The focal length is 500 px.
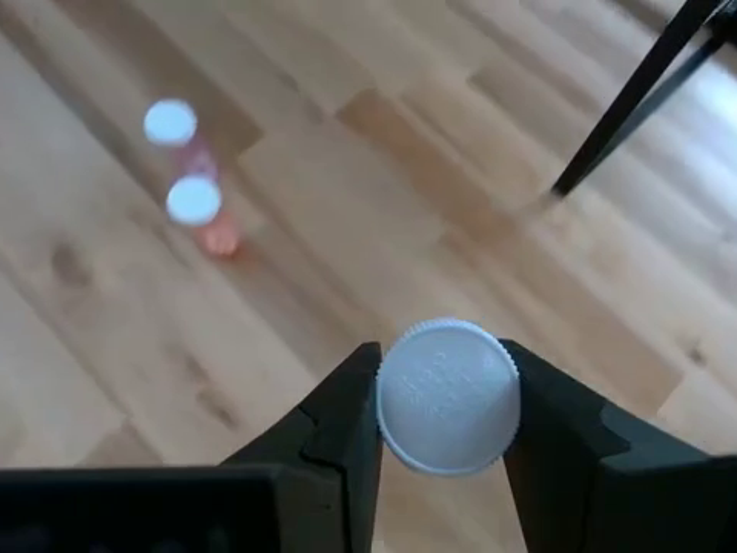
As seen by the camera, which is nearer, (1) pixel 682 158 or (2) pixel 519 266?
(2) pixel 519 266

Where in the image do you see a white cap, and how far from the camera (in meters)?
(449, 395), 0.084 meters

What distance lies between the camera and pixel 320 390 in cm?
8.1

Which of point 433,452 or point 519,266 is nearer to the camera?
point 433,452

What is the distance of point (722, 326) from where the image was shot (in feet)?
1.013

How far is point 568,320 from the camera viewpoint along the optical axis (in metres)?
0.310

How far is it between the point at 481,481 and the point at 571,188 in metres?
0.202

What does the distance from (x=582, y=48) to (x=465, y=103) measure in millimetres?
111

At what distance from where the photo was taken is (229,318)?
1.018 feet

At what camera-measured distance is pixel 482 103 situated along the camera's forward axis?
1.187 ft

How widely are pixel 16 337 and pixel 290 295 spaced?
165 millimetres

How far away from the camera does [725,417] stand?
291 mm

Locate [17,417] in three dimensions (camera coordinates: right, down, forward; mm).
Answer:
(-200, 80, 292)

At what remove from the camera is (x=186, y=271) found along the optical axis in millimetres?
320

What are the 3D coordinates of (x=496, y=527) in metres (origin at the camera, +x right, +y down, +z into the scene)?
(0.072, 0.140, 0.273)

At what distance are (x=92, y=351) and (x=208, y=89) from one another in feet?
0.639

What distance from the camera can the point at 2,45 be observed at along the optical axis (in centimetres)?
37.3

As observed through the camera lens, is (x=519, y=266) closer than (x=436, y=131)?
Yes
